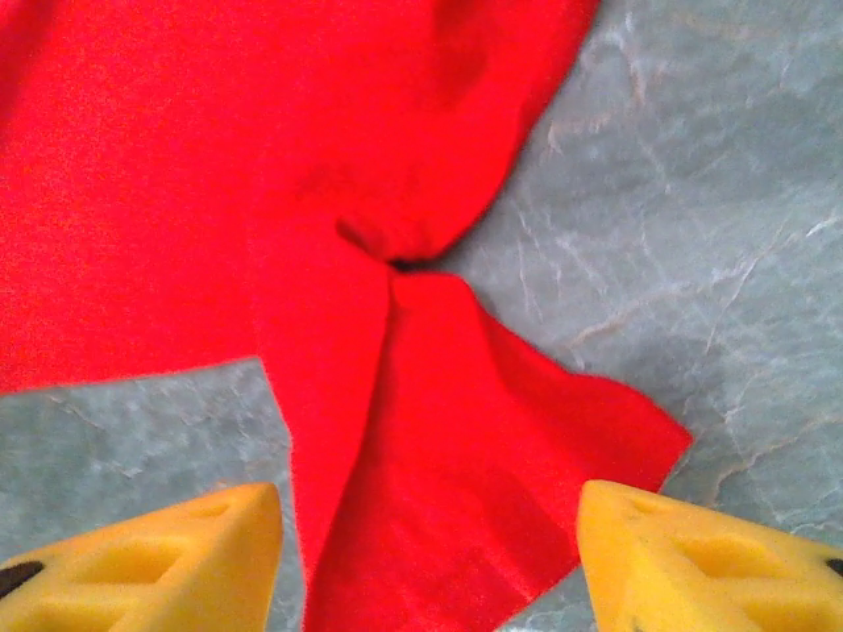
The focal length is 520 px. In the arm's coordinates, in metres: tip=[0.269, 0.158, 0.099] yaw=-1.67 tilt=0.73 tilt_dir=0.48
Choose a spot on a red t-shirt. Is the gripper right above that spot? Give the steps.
Red t-shirt: pixel (198, 171)
Spot straight below the gripper: (536, 454)
Gap right in the picture ≈ -0.154 m
Gap up in the picture ≈ 0.120 m
Picture right, in the arm's axes = (cos(yaw), sin(yaw)) = (cos(-1.67), sin(-1.67)) = (-0.099, -0.995)
Picture up, in the arm's axes = (-sin(yaw), cos(yaw)) = (0.995, -0.099)
Move = gap right · picture right + gap up · picture up = -0.154 · (-0.099, -0.995) + 0.120 · (0.995, -0.099) = (0.135, 0.141) m
New position = tip + move = (0.269, 0.158) + (0.135, 0.141) = (0.404, 0.299) m
Distance to move = √(0.135² + 0.141²) = 0.195 m
Lined up (within 0.02 m)? 0.195 ≥ 0.02, so no
